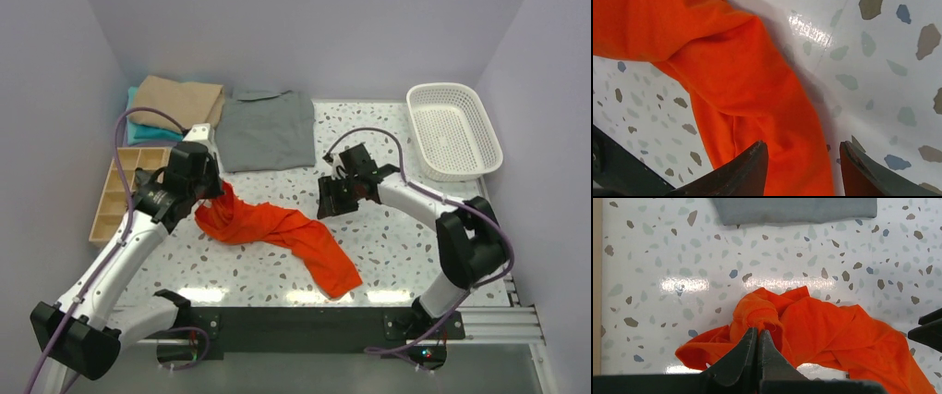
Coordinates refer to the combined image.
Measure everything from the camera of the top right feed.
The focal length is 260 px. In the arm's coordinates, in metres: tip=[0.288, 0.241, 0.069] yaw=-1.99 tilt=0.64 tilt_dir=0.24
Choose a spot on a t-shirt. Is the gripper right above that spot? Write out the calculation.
T-shirt: pixel (722, 64)
Going straight down, the gripper lands at: (833, 113)
Offset right in the image ≈ -0.070 m
Offset up in the image ≈ 0.038 m
Image right, in the arm's axes = (cos(yaw), sin(yaw)) = (cos(-1.99), sin(-1.99)) = (-0.407, -0.913)
Image up, in the arm's axes = (-sin(yaw), cos(yaw)) = (0.913, -0.407)
Move = offset right * image right + offset up * image up = -0.070 * (-0.407, -0.913) + 0.038 * (0.913, -0.407) = (0.063, 0.048) m
New position = tip + move = (0.288, 0.241) + (0.063, 0.048) = (0.351, 0.289) m
Length of the move = sqrt(0.063^2 + 0.048^2) = 0.079 m
Lined up (within 0.02 m)? 0.079 >= 0.02, so no
